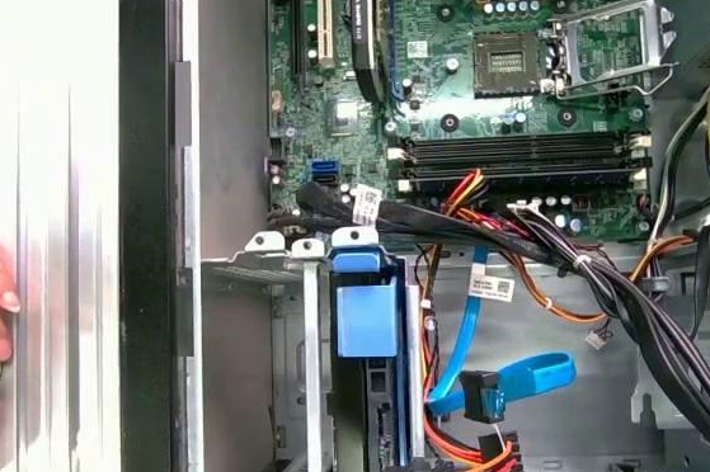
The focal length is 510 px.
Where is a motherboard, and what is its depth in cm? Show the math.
Location: (409, 85)
Edges: (269, 111), (647, 111)
Size in pixels = 647 − 269 = 378 px
Real size ≈ 24.4 cm
Distance = focal length × real size / size in pixels = 510 × 24.4 / 378 = 32.9 cm
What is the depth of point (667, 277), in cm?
28.9
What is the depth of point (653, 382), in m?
0.270
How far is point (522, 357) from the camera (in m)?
0.334
